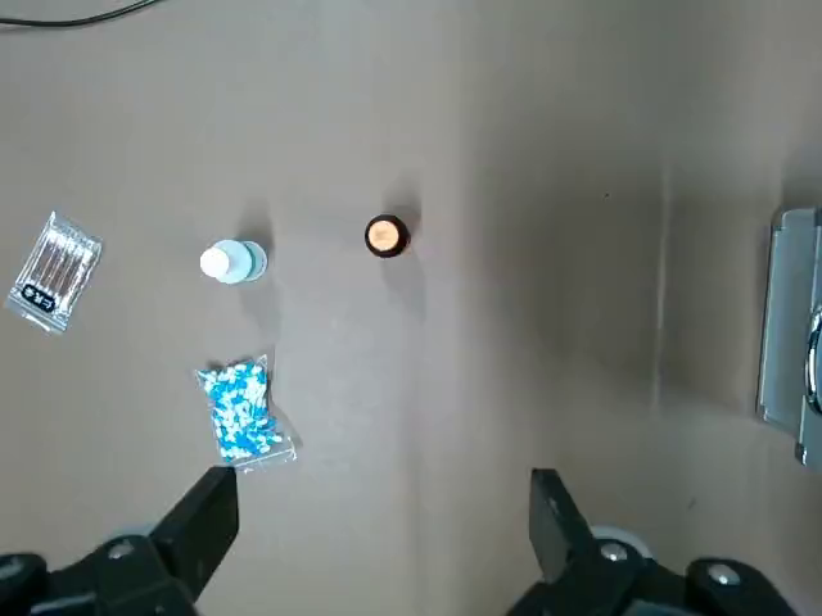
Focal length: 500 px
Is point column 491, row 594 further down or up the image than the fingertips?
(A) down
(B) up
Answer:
(A)
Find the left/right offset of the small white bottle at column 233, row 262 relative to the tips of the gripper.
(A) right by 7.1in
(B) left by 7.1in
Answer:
(B)
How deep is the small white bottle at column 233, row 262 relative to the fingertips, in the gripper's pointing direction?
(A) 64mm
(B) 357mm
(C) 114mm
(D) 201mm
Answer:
(B)
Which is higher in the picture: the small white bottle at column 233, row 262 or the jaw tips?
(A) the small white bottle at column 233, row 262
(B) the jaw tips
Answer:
(A)
